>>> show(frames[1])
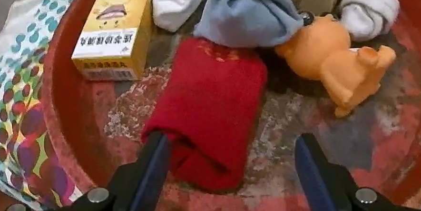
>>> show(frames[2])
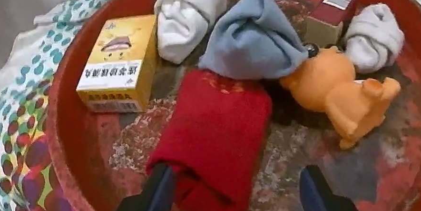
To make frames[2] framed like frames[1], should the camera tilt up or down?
down
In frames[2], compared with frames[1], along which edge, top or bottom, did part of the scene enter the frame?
top
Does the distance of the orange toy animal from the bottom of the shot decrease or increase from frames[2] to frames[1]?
increase
